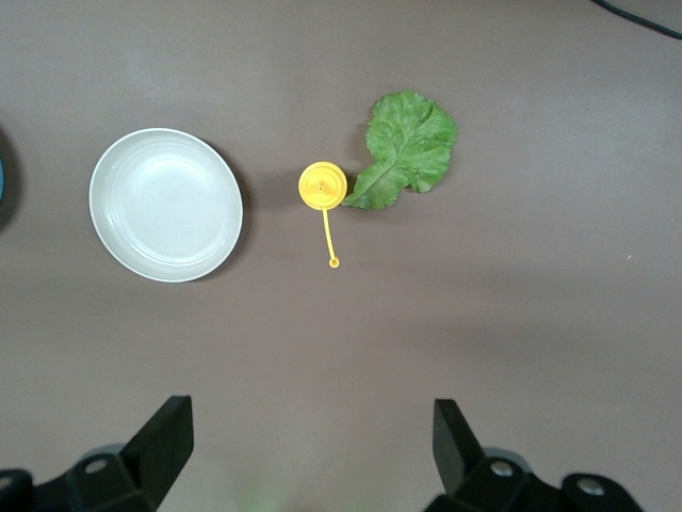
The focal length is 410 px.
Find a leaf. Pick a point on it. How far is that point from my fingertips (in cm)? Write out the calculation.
Where the fingertips would meet: pixel (316, 408), depth: about 16.4 cm
Leaf: pixel (410, 132), depth: about 51.8 cm
Forward = object depth - fingertip depth = 51.8 - 16.4 = 35.4 cm
Right of the fingertips: about 9.5 cm
Down from the fingertips: about -21.7 cm
Straight-line distance = sqrt(forward^2 + right^2 + down^2) = sqrt(35.4^2 + 9.5^2 + (-21.7)^2) = 42.6 cm
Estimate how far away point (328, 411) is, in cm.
61.8
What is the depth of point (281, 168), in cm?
53.9
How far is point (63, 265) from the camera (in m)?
0.573
